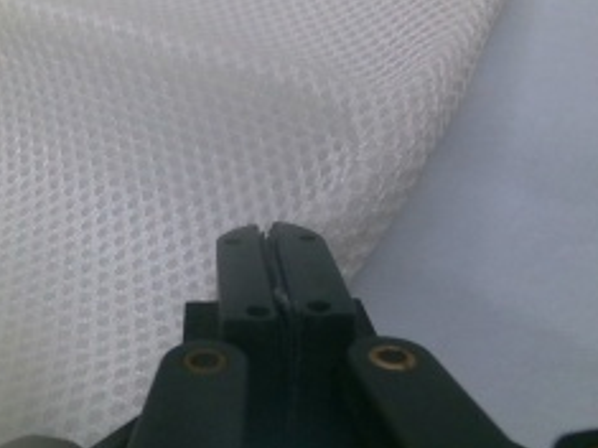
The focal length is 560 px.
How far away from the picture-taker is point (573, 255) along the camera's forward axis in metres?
0.14

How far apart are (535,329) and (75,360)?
9.7 centimetres

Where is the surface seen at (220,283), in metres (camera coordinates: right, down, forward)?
(-0.012, 0.009, 0.084)

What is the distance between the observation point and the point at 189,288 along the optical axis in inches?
4.36

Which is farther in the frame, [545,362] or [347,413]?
[545,362]

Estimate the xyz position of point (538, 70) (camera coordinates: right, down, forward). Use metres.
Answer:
(0.067, -0.044, 0.171)

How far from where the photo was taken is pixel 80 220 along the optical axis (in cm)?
12.7

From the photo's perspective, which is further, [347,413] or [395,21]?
[395,21]

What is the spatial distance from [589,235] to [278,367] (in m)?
0.10

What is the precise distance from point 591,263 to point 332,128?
0.07 meters

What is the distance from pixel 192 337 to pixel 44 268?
0.184 feet

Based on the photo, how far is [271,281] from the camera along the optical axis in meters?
0.09

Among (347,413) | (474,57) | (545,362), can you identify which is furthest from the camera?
(474,57)

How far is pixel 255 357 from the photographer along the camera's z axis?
0.253ft

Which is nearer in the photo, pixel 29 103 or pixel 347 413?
pixel 347 413

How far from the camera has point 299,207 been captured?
12.4cm

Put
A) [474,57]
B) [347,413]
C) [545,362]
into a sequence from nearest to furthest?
[347,413] → [545,362] → [474,57]

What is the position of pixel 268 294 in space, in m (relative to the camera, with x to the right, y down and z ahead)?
(-0.005, 0.010, 0.082)

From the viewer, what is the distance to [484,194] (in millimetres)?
146

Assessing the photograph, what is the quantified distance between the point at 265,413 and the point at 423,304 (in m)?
0.06

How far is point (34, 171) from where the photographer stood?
0.460ft

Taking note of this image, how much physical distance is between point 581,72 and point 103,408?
0.16 metres

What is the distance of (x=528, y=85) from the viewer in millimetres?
167
